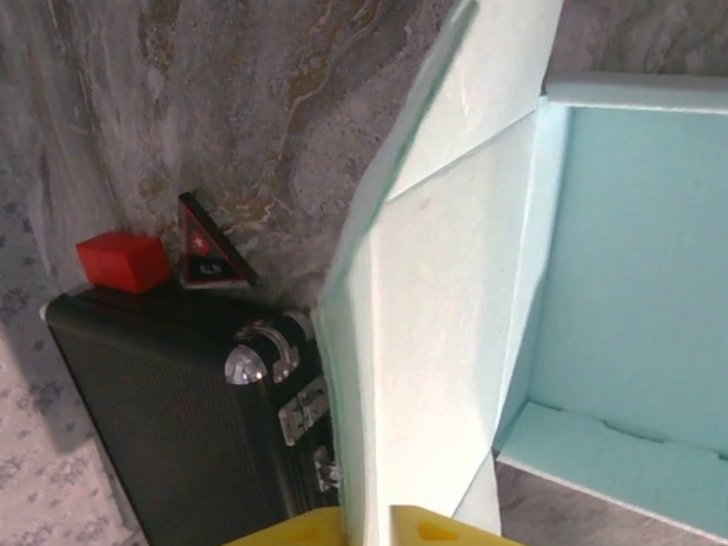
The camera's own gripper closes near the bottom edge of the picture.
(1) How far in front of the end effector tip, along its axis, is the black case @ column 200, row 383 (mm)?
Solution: 190 mm
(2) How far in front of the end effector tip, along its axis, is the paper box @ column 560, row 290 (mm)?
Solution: 147 mm
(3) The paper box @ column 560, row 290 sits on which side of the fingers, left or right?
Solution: Right
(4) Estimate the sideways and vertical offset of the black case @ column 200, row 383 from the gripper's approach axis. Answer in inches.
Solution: 3.6 in to the left, then 3.3 in down
